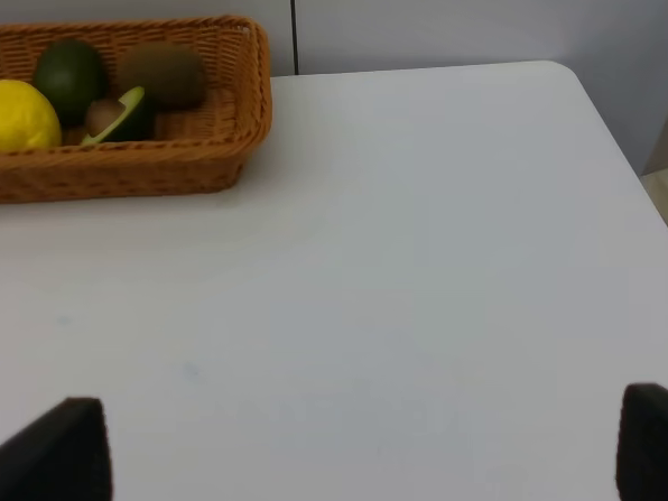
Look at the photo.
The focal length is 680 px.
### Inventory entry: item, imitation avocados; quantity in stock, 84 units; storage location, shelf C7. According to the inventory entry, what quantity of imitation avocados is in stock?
The quantity in stock is 84 units.

### Check whether the orange basket at (129,166) lies at a greater depth than the surface at (204,117). Return a boolean.
false

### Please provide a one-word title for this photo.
Produce

### Quick one: depth of the surface at (188,315)?
19.0 inches

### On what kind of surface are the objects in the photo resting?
A plain white tabletop

### What is the true 3D distance from the surface at (70,169) to the surface at (430,70)?
14.9 inches

### For the log: distance between the orange basket at (129,166) and the surface at (453,313)?
10.4 inches

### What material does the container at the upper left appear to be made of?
Woven wicker or rattan

